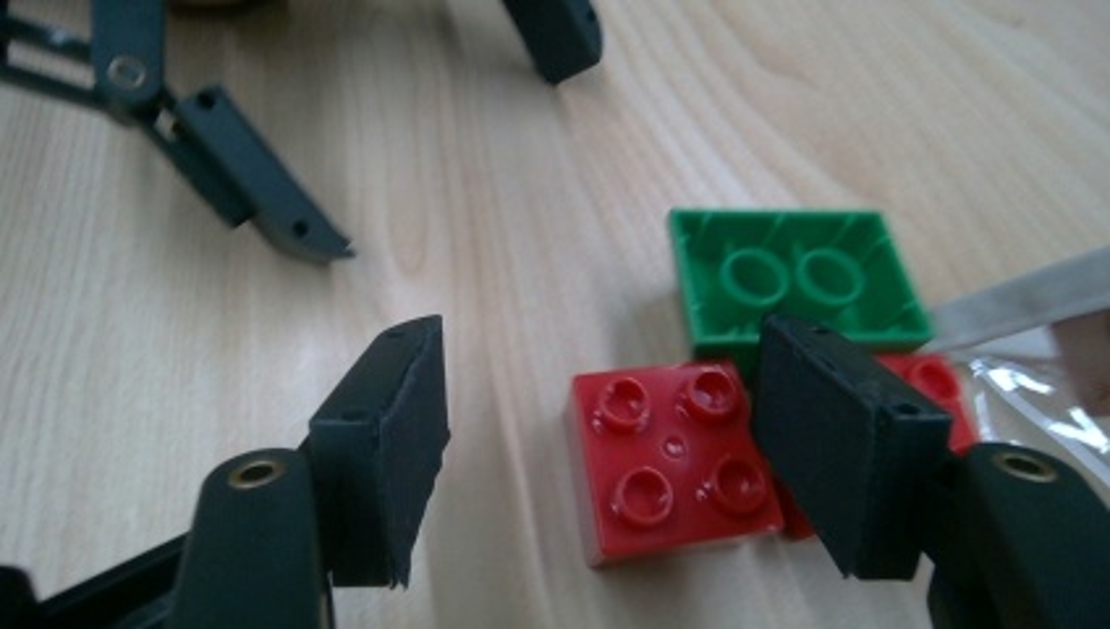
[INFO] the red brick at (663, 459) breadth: 2.9 cm.
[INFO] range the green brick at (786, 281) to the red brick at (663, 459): 3.7 cm.
